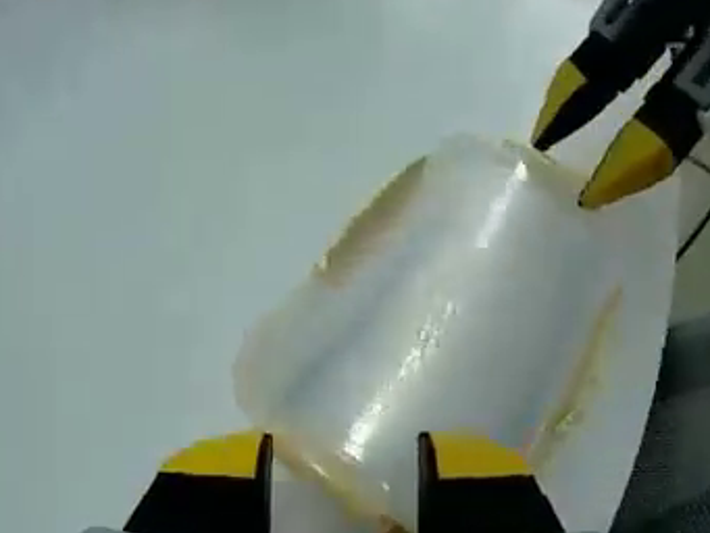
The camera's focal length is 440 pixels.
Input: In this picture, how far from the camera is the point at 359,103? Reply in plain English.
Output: The distance between the lens and the point at 359,103 is 33.4 cm.
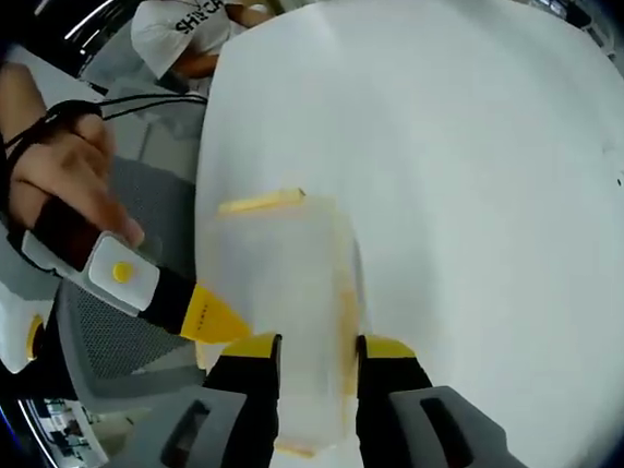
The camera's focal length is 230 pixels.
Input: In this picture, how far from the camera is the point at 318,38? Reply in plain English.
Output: The distance between the lens and the point at 318,38 is 26.4 cm.
